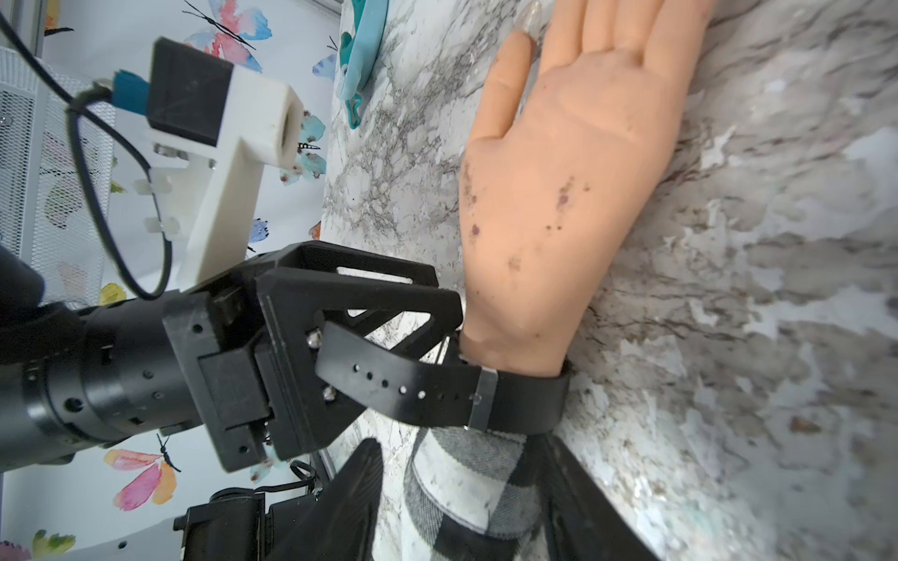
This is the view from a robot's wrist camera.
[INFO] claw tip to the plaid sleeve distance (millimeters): 30
